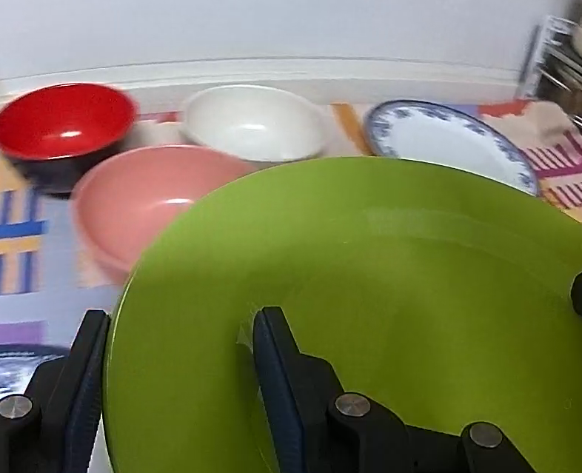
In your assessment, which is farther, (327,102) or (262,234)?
(327,102)

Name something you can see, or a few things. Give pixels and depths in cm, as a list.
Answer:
- deep bowl (67, 132): 35.2 cm
- plain cream-white bowl (255, 129): 42.0 cm
- plain pale pink bowl (137, 199): 30.6 cm

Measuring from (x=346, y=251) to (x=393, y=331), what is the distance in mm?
35

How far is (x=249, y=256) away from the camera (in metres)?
0.152

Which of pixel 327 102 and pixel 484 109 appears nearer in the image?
pixel 327 102

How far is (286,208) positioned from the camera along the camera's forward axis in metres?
0.170

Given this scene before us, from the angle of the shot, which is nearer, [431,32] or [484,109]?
[431,32]

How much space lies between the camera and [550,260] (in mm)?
181

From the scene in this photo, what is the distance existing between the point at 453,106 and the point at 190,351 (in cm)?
56.7

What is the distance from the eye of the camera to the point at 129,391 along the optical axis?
9.9 cm

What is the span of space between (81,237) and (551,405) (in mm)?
247

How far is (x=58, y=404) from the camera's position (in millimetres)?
75

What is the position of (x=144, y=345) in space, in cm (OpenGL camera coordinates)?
(-3.6, -2.8, -10.9)

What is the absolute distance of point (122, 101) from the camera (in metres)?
0.343

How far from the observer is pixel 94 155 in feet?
0.940

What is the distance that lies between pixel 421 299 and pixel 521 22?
60.0 cm

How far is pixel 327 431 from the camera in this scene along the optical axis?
81 mm

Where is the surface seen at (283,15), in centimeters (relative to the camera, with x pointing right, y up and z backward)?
(0.1, 22.6, -43.1)
